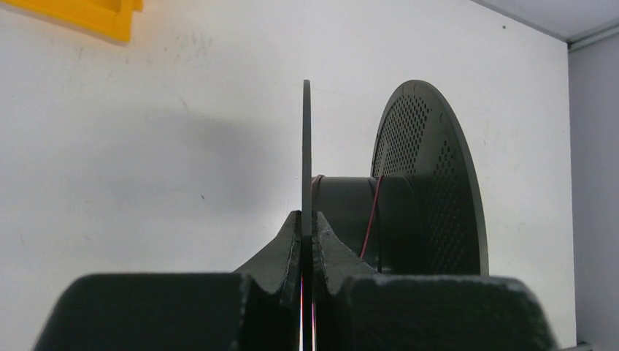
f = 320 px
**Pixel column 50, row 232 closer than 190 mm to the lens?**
Nope

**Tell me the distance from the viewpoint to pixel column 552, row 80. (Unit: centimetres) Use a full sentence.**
Along the camera's viewing axis, pixel column 552, row 80 is 71.8 cm out.

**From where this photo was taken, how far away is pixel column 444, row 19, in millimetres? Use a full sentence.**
Measured from the camera, pixel column 444, row 19 is 592 mm away.

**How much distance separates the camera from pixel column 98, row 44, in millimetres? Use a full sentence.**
Pixel column 98, row 44 lies at roughly 364 mm from the camera.

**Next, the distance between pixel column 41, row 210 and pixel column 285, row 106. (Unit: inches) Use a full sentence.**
Pixel column 41, row 210 and pixel column 285, row 106 sit about 12.1 in from each other.

